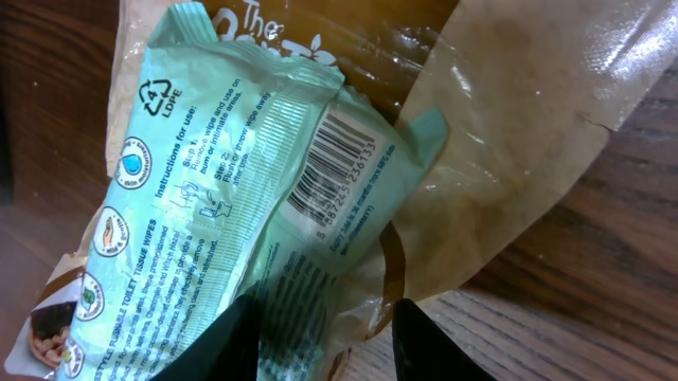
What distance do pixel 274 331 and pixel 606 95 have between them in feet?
0.306

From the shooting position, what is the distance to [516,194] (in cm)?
8.5

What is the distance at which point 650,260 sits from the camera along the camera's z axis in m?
0.078

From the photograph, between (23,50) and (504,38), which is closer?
(504,38)

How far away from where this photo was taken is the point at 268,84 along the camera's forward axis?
0.257ft

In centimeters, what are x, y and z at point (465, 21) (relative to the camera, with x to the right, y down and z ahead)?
(3.2, -4.1, 8.4)

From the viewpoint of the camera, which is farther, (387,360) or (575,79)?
(387,360)

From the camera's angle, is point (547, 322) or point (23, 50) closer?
point (547, 322)

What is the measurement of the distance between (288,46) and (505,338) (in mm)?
105

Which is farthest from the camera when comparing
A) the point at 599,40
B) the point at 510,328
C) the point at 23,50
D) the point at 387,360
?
the point at 23,50

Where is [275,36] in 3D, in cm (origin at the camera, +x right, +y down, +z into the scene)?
(-1.7, -4.4, 9.8)

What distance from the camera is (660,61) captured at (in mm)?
69

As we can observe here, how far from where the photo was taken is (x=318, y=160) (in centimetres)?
7.5

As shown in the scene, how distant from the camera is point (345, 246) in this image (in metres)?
0.079

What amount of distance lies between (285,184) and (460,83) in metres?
0.049

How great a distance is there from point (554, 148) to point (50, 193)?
266 mm

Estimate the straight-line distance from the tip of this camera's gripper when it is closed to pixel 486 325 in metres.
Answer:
0.045

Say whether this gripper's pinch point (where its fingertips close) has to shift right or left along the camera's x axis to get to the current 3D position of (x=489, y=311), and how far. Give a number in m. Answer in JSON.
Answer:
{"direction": "right", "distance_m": 0.045}

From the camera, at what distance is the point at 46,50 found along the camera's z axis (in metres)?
0.177

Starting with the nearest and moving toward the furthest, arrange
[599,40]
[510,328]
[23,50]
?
[599,40]
[510,328]
[23,50]

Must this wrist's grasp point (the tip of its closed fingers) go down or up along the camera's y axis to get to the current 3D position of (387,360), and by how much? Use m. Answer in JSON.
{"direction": "down", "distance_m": 0.026}

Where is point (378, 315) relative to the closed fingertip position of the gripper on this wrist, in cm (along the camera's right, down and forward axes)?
(1.2, -0.1, -0.4)

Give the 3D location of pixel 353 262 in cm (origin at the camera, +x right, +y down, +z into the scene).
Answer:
(0.4, 1.8, 8.3)

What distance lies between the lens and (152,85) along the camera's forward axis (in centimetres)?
7.7

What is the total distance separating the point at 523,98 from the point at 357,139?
0.041 m

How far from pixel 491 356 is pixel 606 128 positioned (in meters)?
0.070

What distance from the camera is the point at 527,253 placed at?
9.1 centimetres
